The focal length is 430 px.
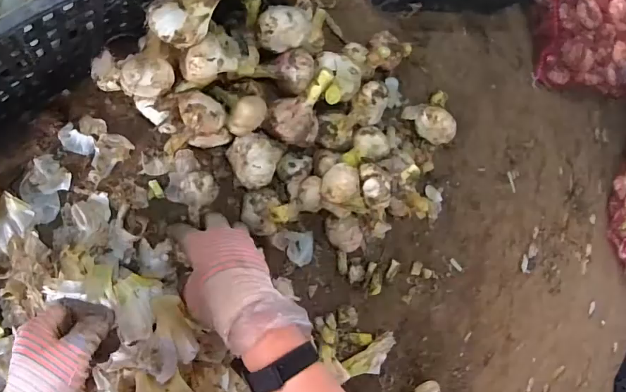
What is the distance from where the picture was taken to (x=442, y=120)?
0.593 metres

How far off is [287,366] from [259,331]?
41 millimetres

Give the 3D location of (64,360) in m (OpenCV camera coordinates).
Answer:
(-0.186, 0.128, 0.275)

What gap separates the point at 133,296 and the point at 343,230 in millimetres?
268

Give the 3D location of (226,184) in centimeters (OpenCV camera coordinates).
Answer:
(-10.1, -1.4, 50.4)

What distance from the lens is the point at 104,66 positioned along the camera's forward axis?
391 mm

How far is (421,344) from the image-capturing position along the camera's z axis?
68.7 cm

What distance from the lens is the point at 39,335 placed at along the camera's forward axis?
0.281 metres

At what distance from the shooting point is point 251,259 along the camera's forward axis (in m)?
0.437

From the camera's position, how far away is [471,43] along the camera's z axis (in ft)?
2.211

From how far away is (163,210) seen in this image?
18.94 inches

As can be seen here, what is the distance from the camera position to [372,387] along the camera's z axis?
618 millimetres

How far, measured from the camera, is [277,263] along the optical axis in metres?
0.543

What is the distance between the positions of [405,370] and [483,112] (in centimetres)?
43.7

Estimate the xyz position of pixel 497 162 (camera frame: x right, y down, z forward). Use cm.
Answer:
(32.7, -6.2, 70.6)
